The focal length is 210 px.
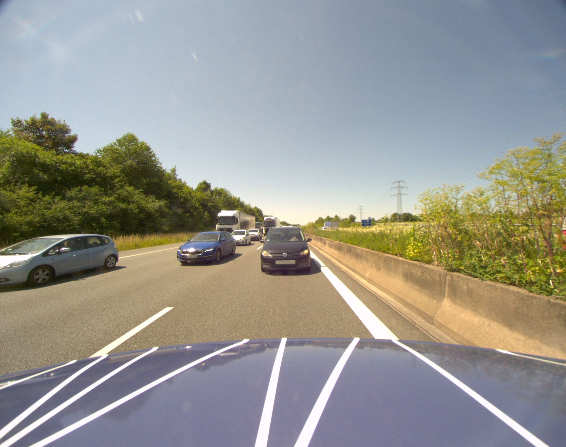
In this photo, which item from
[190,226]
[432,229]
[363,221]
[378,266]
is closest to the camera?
[432,229]

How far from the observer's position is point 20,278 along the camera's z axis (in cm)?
598

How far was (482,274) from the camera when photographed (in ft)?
9.21

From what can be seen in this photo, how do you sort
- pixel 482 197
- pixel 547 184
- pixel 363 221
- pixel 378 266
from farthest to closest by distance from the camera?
pixel 363 221, pixel 378 266, pixel 482 197, pixel 547 184

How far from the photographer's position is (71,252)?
25.6ft

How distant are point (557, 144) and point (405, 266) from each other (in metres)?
2.81

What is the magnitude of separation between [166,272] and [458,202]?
953 centimetres

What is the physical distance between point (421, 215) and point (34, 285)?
1033cm

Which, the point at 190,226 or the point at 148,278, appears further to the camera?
the point at 190,226

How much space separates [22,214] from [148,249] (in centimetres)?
765

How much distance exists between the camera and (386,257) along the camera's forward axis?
5.75m

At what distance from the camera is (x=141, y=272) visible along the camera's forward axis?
8784 mm

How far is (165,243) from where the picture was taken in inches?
909

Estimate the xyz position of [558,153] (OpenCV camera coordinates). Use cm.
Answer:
(333, -84, 260)

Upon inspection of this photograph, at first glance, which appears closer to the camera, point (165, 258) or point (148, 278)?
point (148, 278)

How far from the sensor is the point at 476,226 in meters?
3.18

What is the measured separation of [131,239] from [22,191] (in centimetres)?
729

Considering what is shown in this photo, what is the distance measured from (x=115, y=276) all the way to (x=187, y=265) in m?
2.74

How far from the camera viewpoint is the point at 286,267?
680cm

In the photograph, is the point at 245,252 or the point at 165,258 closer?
the point at 165,258

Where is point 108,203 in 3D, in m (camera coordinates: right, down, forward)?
(-17.03, -1.95, 21.20)

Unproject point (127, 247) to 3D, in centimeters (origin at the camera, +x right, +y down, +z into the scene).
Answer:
(-1292, 203, 1781)

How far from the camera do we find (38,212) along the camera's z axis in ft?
50.1
